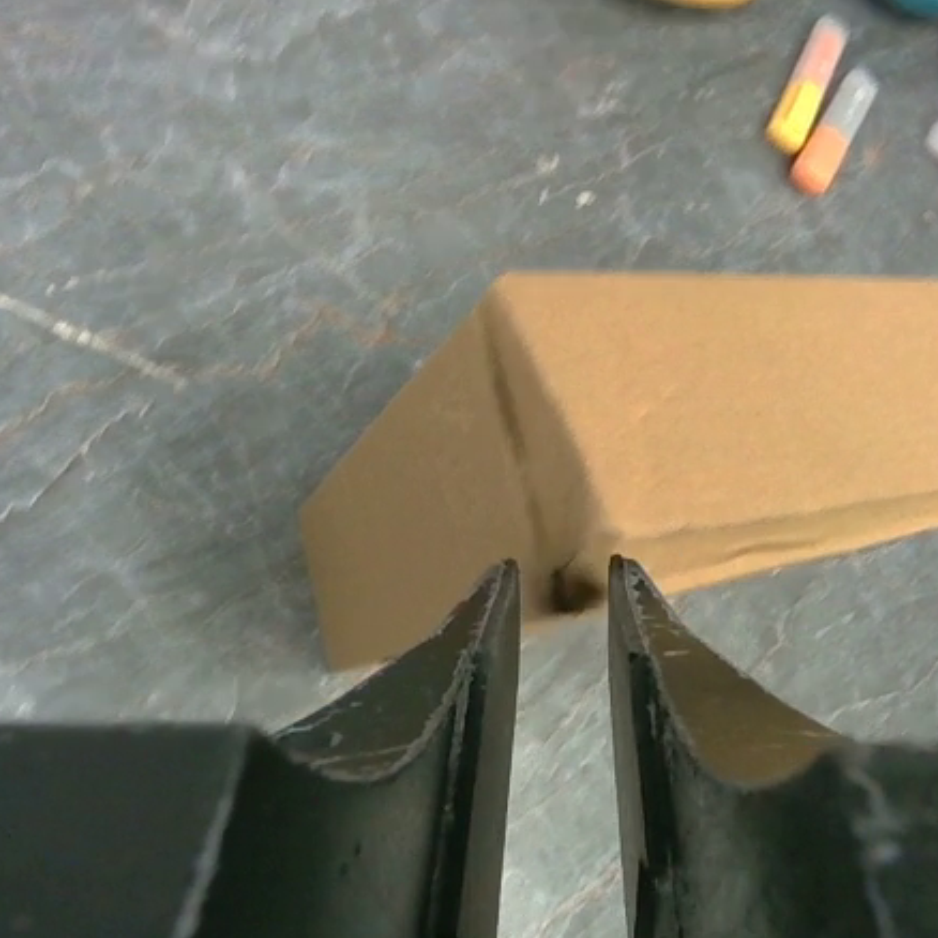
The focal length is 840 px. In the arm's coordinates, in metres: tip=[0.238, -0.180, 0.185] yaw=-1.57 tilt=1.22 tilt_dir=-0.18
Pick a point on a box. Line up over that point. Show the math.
Box: at (709, 427)
Where the gripper would land: (548, 582)
Error right in the image ≈ 0.029 m
Error up in the image ≈ 0.031 m
Image right, in the arm's axes = (cos(yaw), sin(yaw)) = (cos(-1.57), sin(-1.57)) = (0.001, -1.000)
Image up, in the arm's axes = (-sin(yaw), cos(yaw)) = (1.000, 0.001)
Move = error right * image right + error up * image up = 0.029 * (0.001, -1.000) + 0.031 * (1.000, 0.001) = (0.031, -0.029) m
Goal = tip + move = (0.238, -0.180) + (0.031, -0.029) = (0.269, -0.209) m
Length of the move = sqrt(0.031^2 + (-0.029)^2) = 0.042 m
Lined up to begin with (within 0.02 m)? 0.042 >= 0.02, so no
